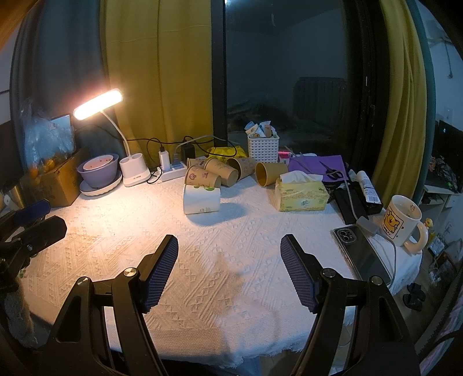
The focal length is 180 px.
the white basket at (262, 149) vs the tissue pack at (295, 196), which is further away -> white basket
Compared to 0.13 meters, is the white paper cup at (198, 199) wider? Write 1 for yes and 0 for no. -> 0
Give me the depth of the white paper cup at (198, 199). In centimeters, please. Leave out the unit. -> 37.8
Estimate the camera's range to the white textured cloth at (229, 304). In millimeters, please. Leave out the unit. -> 222
